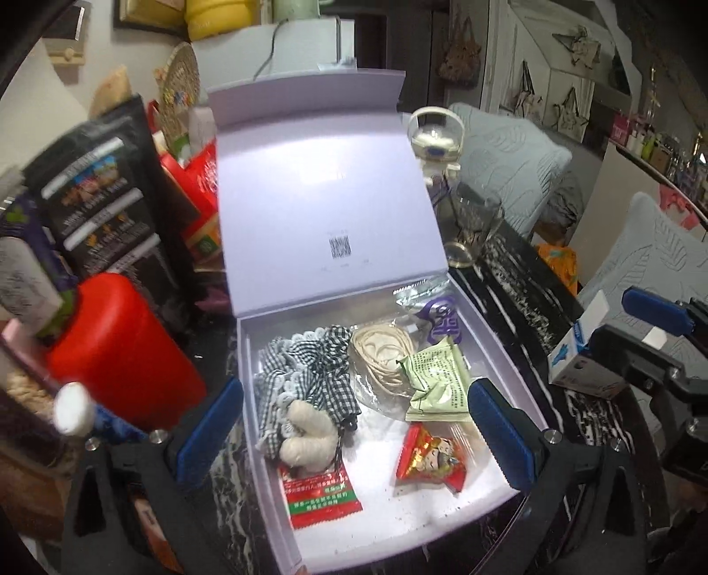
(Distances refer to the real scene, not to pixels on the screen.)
- the spot at column 567, row 186 / the spot at column 546, row 346 distance: 190.5 cm
- the spot at column 171, row 134 / the spot at column 142, row 392 distance: 44.1 cm
- the spot at column 420, row 498 / the spot at column 401, row 369 distance: 11.7 cm
- far object the spot at column 567, row 186 vs the spot at column 401, row 369: The spot at column 567, row 186
- z offset the spot at column 567, row 327 from the spot at column 420, row 498: 12.0 cm
- the spot at column 171, row 134 depth from viewpoint: 33.6 cm
- z offset the spot at column 546, row 346 from the spot at column 142, row 392: 13.5 cm
